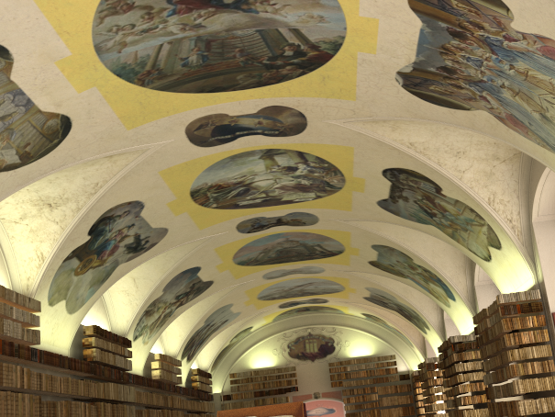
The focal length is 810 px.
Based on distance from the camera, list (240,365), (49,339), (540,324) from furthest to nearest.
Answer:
(240,365)
(49,339)
(540,324)

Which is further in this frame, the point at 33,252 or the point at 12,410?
the point at 33,252

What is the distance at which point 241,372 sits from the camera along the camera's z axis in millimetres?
41361

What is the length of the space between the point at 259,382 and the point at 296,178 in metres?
24.2

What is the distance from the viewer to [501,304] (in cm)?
1695

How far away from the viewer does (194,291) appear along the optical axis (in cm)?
2849

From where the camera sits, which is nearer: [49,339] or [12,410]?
[12,410]

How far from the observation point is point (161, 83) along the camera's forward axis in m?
13.7

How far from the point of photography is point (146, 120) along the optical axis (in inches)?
586

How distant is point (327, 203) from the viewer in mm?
21897

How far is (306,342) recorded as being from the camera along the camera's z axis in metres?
42.3

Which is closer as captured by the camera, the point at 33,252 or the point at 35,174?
the point at 35,174

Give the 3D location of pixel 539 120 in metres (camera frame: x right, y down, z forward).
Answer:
(3.98, -1.33, 12.30)

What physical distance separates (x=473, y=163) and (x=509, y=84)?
483cm

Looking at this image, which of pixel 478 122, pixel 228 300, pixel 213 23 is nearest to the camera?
pixel 213 23

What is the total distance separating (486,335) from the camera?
18679mm

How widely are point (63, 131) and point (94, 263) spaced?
6.45 metres

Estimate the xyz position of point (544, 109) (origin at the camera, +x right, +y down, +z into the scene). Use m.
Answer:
(3.93, -1.45, 11.92)

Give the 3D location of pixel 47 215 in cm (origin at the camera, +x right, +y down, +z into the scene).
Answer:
(-483, 14, 1710)

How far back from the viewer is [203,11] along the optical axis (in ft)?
38.4

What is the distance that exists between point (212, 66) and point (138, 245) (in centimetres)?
863

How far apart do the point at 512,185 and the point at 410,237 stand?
731cm

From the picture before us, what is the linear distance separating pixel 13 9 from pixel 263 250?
683 inches
